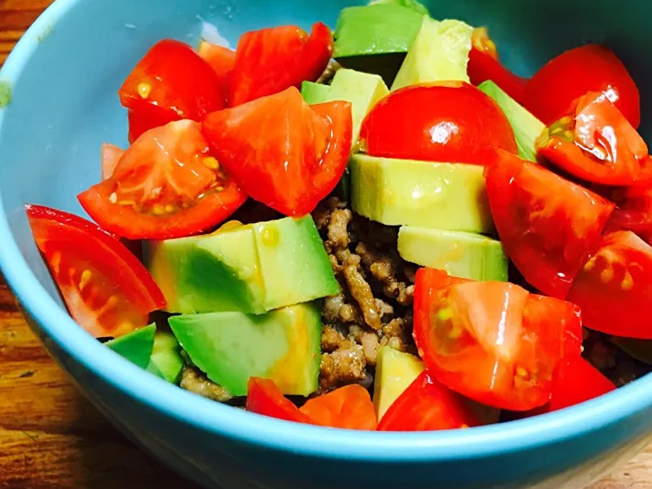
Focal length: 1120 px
The avocado chunk at (243, 267): how long?
=> 3 centimeters
With the gripper opened to 3.8 centimeters, will the tomato wedge at (491, 339) fit between the fingers?
1: No 2: Yes
=> 2
Depth estimate for the avocado chunk at (243, 267), please.
1: 19 centimeters 2: 7 centimeters 3: 4 centimeters 4: 11 centimeters
=> 1
